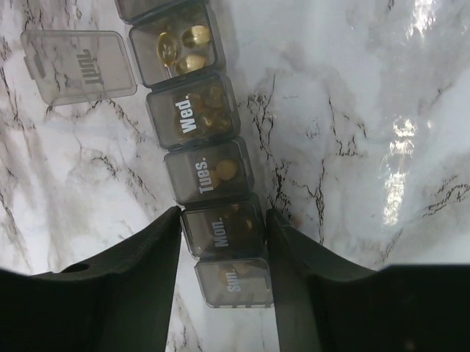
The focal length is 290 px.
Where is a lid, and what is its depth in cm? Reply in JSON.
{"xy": [76, 66], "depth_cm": 16.2}
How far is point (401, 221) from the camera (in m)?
0.136
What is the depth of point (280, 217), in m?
0.129
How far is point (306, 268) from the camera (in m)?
0.074
